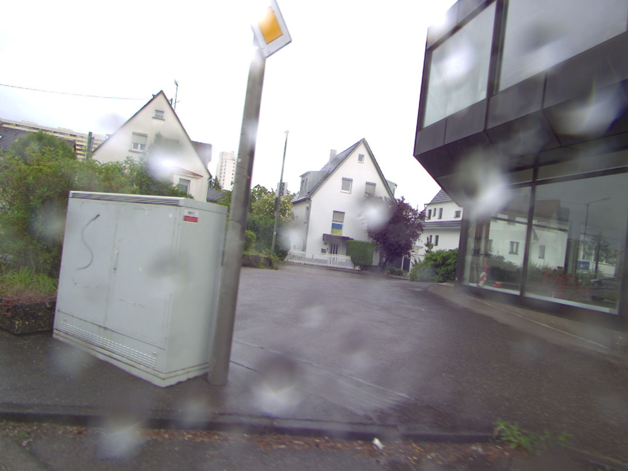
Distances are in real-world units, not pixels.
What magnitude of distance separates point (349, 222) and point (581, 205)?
22561mm

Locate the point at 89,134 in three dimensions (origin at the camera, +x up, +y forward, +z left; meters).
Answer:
(3.71, 15.20, 8.53)

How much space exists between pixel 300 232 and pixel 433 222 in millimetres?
16414

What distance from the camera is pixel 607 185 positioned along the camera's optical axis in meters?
10.5

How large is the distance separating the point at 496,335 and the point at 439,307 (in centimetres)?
199

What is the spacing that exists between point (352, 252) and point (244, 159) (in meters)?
28.2

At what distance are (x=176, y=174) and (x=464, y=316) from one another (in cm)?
2675

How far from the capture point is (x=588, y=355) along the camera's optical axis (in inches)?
224

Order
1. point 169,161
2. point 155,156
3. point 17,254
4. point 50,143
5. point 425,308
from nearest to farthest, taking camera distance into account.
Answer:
point 17,254 → point 425,308 → point 155,156 → point 169,161 → point 50,143

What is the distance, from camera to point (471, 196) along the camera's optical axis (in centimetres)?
1007

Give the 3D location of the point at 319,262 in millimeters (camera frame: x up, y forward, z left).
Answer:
(-2090, 30633, -474)

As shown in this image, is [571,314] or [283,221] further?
[283,221]

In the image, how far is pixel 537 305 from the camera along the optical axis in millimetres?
7562

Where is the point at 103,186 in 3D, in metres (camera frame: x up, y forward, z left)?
(0.57, 4.81, 2.54)

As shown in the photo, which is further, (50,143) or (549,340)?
(50,143)

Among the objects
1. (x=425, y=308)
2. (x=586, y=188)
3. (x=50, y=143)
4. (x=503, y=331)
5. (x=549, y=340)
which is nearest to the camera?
(x=549, y=340)

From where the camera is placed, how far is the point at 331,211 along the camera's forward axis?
111 ft

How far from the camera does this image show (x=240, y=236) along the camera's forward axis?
132 inches

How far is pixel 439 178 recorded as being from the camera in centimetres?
1034

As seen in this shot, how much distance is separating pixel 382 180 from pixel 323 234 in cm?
733

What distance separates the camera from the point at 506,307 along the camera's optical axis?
329 inches

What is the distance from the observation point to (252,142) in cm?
341

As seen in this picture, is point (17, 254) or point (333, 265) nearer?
point (17, 254)
